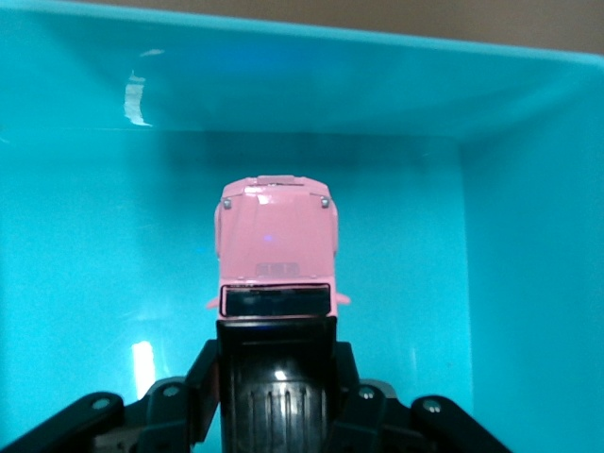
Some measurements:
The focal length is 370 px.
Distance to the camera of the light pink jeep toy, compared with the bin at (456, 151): closer.
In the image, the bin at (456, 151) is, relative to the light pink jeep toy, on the right.
